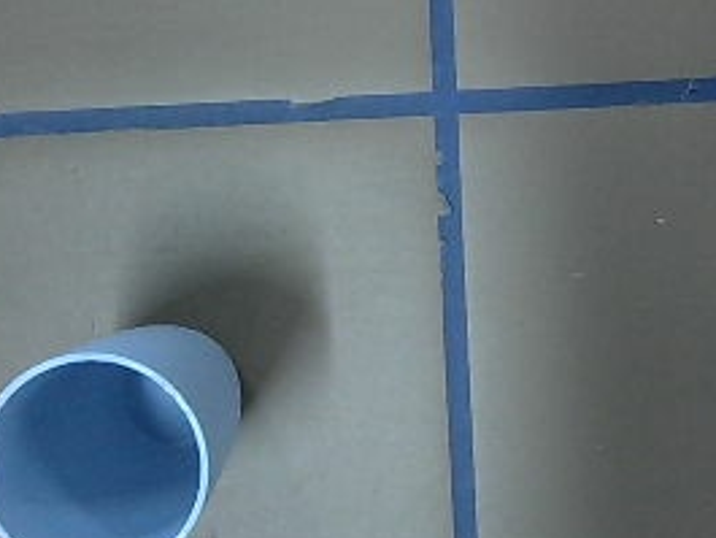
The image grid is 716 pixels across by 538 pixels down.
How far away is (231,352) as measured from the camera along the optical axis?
0.54m

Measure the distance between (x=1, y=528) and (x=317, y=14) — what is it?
0.23 meters

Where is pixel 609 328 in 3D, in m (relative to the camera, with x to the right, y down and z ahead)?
(0.104, 0.025, 0.520)

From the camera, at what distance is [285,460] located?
1.794 feet

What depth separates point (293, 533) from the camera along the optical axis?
1.808 feet

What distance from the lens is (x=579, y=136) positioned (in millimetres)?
508

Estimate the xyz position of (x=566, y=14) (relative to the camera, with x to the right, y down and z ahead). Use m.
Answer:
(0.085, -0.104, 0.501)

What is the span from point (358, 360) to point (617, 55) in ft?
0.55

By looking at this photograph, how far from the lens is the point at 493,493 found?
1.762ft

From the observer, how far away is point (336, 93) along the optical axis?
518 millimetres

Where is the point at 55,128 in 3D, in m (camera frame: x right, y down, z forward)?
(-0.125, -0.059, 0.535)

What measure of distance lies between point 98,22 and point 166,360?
15.0 cm

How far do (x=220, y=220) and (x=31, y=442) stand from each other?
0.374 ft

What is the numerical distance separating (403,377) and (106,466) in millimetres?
123

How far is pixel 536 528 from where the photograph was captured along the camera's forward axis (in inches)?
21.15

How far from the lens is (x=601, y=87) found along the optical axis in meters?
0.50

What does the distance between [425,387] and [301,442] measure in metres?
0.06

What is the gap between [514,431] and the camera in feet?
1.75
